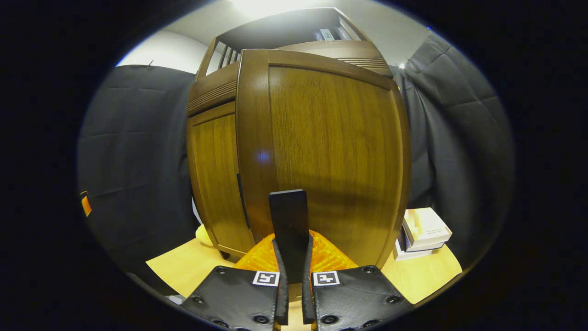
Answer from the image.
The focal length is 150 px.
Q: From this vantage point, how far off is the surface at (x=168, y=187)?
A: Looks like 0.621 metres.
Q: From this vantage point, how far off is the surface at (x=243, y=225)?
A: Looks like 0.365 metres.
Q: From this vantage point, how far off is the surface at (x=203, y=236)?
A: Looks like 0.491 metres.
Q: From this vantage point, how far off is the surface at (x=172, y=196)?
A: Looks like 0.631 metres.
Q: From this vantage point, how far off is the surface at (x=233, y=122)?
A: Looks like 0.324 metres.
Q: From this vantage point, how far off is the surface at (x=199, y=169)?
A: Looks like 0.369 metres.
